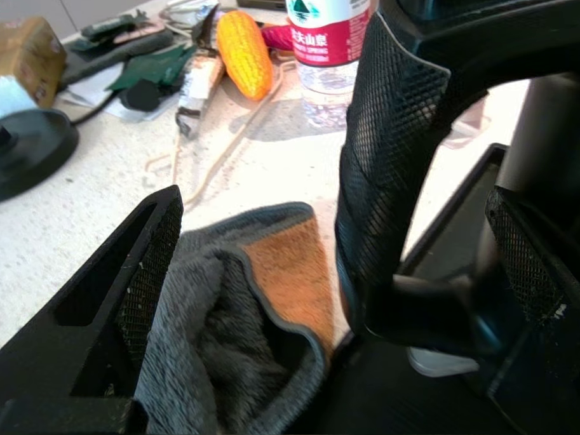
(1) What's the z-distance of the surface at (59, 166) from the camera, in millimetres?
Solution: 396
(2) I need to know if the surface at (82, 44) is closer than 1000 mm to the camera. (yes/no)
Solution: yes
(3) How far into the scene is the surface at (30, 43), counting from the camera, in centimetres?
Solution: 47.5
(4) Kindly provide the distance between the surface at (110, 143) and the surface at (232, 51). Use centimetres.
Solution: 15.2
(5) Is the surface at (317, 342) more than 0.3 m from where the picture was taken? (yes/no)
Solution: no
